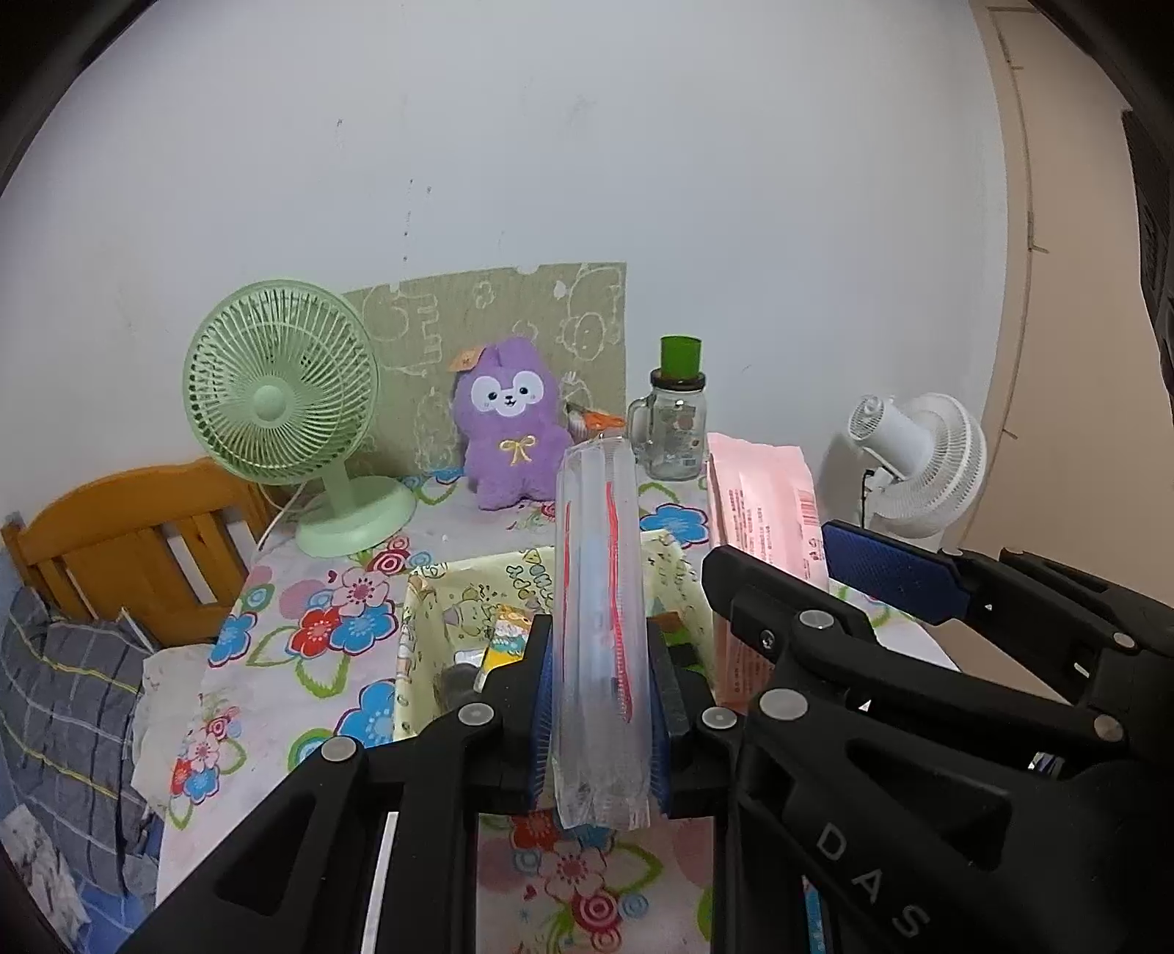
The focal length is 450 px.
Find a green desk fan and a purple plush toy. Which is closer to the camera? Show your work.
Green desk fan: pixel (279, 369), depth ≈ 31.9 cm
Purple plush toy: pixel (507, 402), depth ≈ 53.4 cm
Compare the depths: 31.9 < 53.4
Closer to the camera: green desk fan
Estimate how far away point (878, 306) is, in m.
0.694
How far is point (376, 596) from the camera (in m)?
0.421
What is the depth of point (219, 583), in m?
0.597
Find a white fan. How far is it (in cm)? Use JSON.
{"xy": [927, 442], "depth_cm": 63.9}
